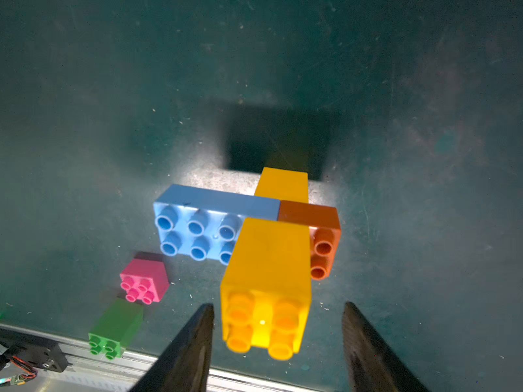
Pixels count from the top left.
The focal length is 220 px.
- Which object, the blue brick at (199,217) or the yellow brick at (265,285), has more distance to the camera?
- the blue brick
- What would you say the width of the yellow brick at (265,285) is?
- ~3.2cm
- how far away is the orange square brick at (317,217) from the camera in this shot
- ~11.0cm
